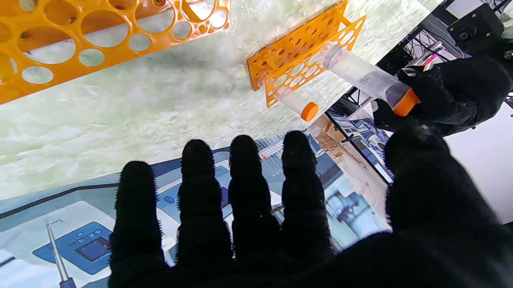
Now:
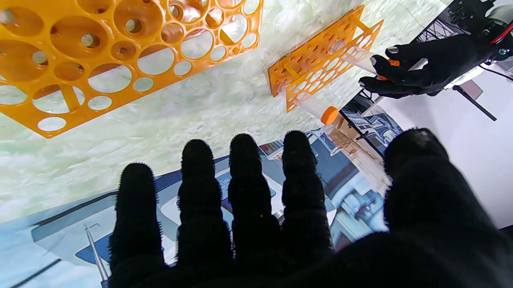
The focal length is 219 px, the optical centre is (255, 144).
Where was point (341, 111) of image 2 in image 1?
[327, 113]
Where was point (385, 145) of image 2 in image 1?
[370, 148]
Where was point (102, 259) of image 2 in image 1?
[63, 258]
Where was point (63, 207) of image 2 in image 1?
[23, 200]
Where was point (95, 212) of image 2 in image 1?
[59, 207]
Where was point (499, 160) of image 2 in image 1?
[477, 167]
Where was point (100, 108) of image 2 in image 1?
[39, 81]
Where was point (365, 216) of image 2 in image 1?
[348, 218]
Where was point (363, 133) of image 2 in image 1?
[348, 135]
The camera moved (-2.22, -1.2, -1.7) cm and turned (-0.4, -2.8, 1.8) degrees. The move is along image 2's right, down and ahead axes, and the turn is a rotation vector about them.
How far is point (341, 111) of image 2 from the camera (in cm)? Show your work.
In image 1: (327, 113)
Lens distortion: small
With the camera's turn undone = (327, 113) rotated by (0.4, 2.8, -1.8) degrees = (338, 108)
Disparity in x = 338 - 341 = -3 px, too small to triangulate
Depth by eye ≈ 165.4 cm
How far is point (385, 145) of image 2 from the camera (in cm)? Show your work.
In image 1: (370, 148)
Lens distortion: small
With the camera's turn undone = (370, 148) rotated by (0.4, 2.8, -1.8) degrees = (384, 143)
Disparity in y = 143 - 145 = -2 px, too small to triangulate
Depth by eye ≈ 172.1 cm
